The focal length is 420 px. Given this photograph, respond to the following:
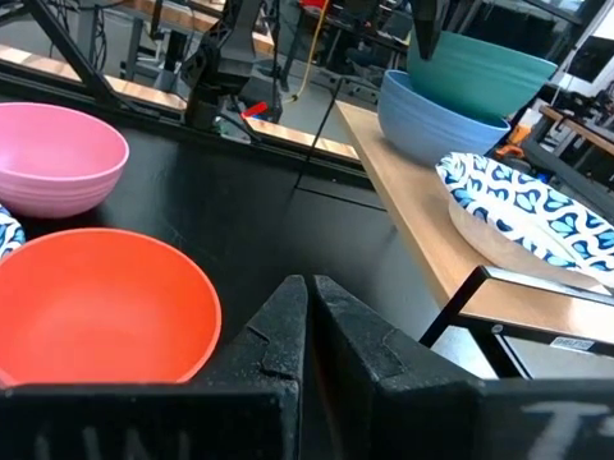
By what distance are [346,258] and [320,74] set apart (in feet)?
12.03

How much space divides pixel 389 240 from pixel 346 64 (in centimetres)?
341.9

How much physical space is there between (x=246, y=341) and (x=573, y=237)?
1.368 feet

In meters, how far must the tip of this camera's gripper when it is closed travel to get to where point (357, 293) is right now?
0.39

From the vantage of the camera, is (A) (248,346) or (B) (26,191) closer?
(A) (248,346)

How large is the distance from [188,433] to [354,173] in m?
0.75

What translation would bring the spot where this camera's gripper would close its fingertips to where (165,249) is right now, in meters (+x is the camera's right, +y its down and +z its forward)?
(-0.114, -0.003, 0.212)

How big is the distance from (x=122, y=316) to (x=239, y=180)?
0.32 m

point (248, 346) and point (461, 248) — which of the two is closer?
point (248, 346)

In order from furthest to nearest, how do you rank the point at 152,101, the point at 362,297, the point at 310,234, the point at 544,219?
the point at 152,101 → the point at 310,234 → the point at 362,297 → the point at 544,219

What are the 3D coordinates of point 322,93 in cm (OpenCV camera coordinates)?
(13.9, -124.7, 384.7)

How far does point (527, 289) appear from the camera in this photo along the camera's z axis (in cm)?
32.1

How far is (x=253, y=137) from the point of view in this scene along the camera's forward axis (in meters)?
0.70

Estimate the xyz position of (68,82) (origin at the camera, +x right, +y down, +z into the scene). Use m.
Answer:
(-0.368, -0.228, 0.615)

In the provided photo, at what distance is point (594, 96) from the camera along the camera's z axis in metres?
3.34

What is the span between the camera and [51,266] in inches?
11.25

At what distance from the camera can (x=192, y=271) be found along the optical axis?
1.038ft

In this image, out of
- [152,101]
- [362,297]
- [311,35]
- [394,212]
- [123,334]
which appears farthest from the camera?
[311,35]

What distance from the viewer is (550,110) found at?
3.38 meters

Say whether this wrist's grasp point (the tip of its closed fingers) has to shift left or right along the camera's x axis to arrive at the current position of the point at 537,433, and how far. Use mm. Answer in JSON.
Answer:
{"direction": "right", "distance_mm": 17}

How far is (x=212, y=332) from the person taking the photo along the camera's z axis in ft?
0.89

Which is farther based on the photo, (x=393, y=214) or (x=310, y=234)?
(x=310, y=234)

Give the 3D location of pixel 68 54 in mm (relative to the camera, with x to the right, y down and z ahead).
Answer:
(-334, -247, 559)

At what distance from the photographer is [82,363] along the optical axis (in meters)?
0.28

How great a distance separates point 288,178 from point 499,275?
1.494 ft

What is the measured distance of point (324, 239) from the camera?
559 mm

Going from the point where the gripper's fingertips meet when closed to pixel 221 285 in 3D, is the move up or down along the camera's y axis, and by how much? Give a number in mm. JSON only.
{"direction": "down", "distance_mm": 37}
